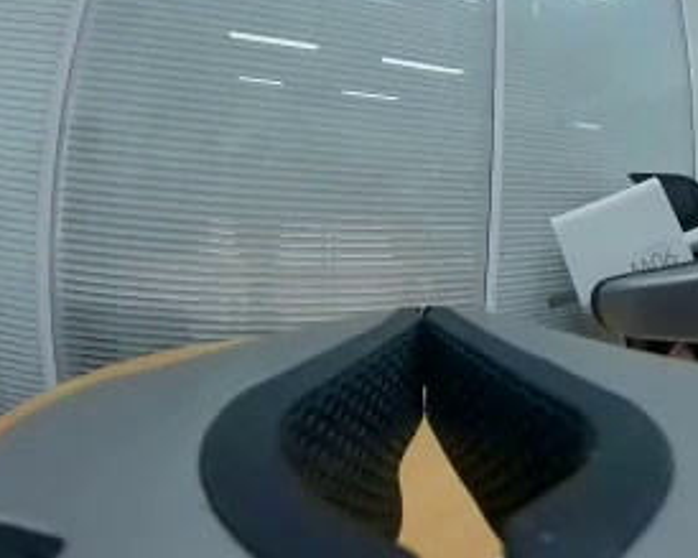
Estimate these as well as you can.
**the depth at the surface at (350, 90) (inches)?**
approximately 32.9 in

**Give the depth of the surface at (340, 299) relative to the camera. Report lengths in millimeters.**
approximately 968 mm

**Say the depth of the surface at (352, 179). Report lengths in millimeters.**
approximately 897 mm

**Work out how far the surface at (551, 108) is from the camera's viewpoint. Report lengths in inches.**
approximately 37.4 in

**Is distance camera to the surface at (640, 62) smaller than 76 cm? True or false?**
false

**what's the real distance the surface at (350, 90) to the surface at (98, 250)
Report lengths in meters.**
approximately 0.684 m

